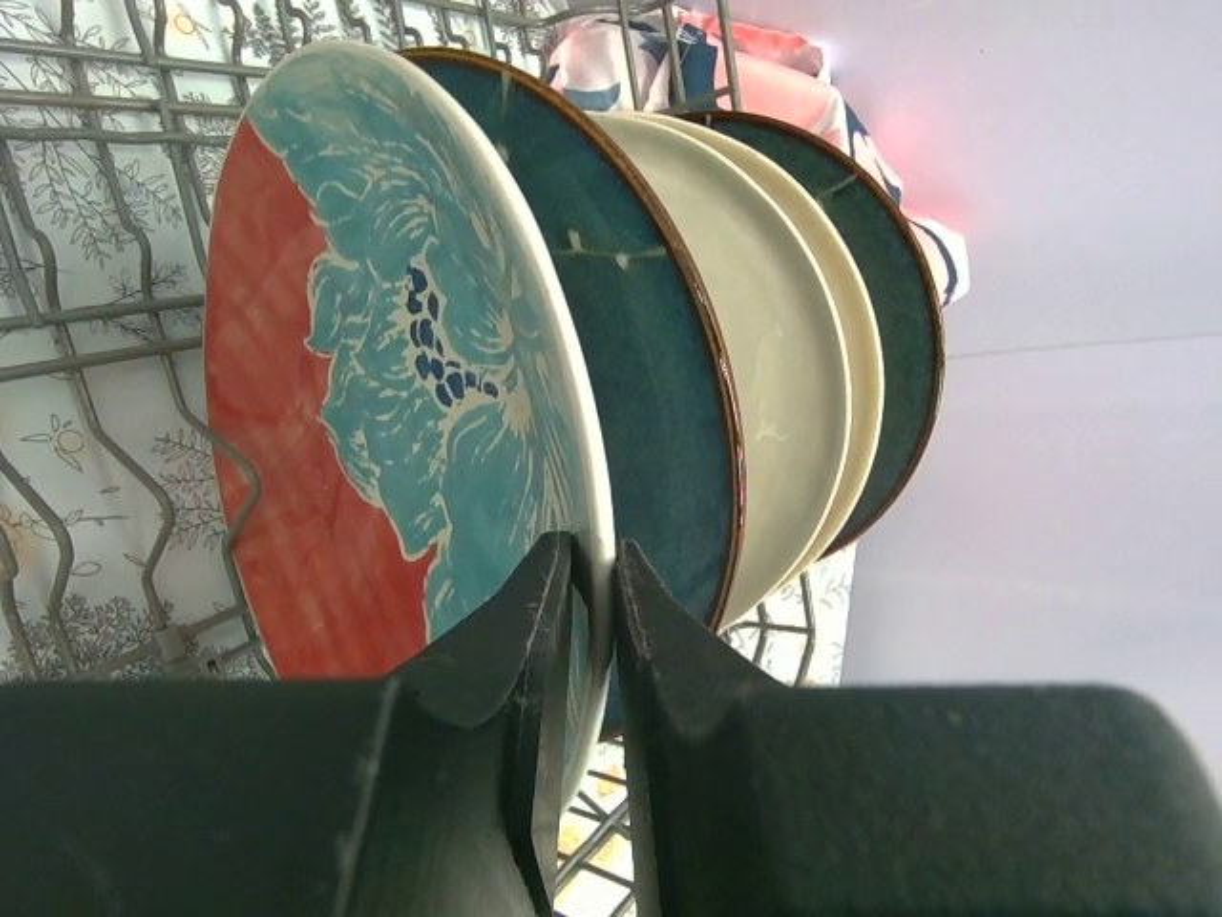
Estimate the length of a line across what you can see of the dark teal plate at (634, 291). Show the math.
Actual size: about 13.1 cm
Edge pixels: (507, 65), (732, 573)
Apparent size = sqrt((732 - 507)^2 + (573 - 65)^2) = 556 px
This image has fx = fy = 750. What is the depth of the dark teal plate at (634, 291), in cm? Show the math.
Distance from the camera = focal length * actual size / apparent size = 750 * 13.1 / 556 = 17.7 cm
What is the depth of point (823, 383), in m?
0.253
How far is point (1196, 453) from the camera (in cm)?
64.2
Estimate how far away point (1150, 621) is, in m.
0.625
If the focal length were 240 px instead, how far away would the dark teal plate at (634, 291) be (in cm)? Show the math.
Distance from the camera = focal length * actual size / apparent size = 240 * 13.1 / 556 = 5.7 cm
